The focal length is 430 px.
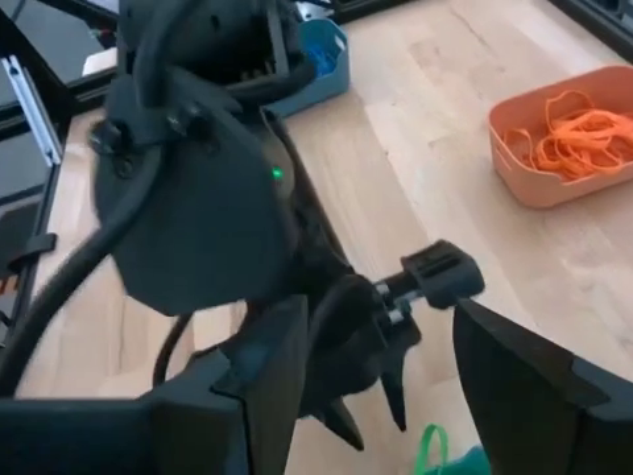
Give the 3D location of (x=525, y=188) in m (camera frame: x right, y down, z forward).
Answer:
(0.184, -0.044, 0.365)

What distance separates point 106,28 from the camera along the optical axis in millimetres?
626

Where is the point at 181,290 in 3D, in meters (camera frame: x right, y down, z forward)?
(-0.046, 0.018, 0.150)

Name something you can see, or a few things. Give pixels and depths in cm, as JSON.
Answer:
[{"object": "orange basket", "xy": [541, 178], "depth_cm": 34.1}]

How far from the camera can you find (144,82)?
0.138 m

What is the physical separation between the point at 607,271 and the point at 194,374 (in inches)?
14.63

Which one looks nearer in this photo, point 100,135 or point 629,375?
point 100,135

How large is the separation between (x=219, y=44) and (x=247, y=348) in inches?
6.09

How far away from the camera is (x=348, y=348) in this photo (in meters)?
0.177

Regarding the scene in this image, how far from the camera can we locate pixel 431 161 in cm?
45.2

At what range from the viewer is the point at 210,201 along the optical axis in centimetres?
13.9

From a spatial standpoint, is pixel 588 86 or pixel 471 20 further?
pixel 471 20

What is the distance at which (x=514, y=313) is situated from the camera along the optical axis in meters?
0.335

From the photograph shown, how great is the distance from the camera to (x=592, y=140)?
359mm

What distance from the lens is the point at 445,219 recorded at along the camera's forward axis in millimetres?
405

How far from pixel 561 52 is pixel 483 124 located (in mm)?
156

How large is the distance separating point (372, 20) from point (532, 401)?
2.254 ft

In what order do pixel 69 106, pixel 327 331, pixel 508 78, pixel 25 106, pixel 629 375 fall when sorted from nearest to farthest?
pixel 327 331, pixel 629 375, pixel 508 78, pixel 25 106, pixel 69 106
